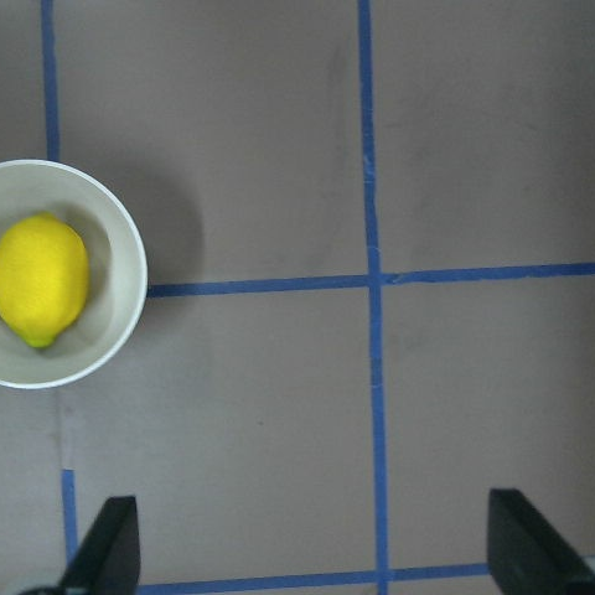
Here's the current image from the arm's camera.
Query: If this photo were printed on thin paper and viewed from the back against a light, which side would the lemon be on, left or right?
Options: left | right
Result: right
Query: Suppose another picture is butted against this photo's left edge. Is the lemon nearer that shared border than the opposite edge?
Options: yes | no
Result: yes
